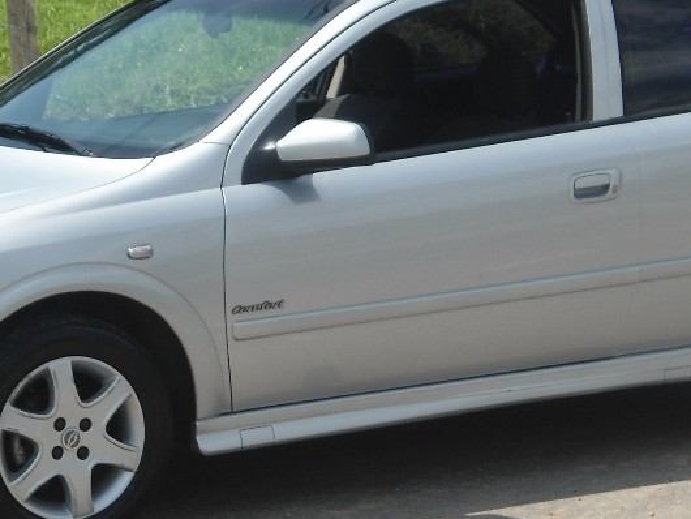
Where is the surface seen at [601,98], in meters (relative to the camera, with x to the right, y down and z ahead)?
(0.82, -0.51, 6.81)

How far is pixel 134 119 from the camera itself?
6531mm

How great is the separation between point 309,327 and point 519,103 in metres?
1.08

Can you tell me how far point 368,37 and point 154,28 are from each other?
0.94 meters

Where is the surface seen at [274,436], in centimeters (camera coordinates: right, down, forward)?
(-21, 52, 626)

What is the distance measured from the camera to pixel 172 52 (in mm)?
6914

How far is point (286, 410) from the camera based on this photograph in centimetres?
629

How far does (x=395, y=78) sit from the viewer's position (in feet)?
21.7

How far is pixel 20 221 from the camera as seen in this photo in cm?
585

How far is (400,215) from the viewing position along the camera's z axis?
20.8 ft

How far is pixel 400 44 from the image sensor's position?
21.8 feet

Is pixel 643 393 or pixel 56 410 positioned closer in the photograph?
pixel 56 410

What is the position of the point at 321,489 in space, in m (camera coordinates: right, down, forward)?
(-0.08, 0.73, 6.74)

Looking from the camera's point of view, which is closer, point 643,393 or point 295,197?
point 295,197

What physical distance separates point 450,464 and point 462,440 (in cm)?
33

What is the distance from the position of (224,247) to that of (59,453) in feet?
2.45

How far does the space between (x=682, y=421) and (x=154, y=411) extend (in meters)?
2.31

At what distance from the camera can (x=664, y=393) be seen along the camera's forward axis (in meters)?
8.05

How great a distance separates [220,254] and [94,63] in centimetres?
127

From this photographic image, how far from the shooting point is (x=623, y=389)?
7089 mm
